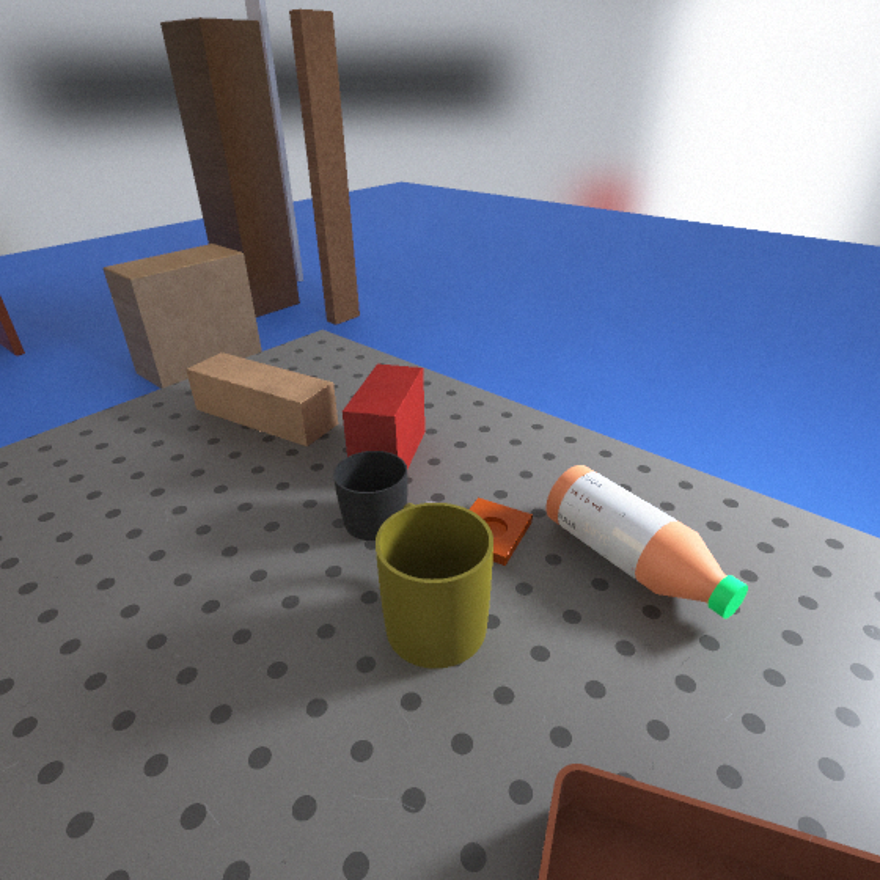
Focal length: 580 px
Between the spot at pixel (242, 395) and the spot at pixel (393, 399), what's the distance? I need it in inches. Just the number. 8.3
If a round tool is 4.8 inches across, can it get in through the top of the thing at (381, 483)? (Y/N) N
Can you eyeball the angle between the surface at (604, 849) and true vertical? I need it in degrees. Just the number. 90
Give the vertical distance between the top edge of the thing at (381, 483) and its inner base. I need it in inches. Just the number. 2.0
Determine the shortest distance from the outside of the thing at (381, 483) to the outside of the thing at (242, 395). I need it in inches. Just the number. 5.0
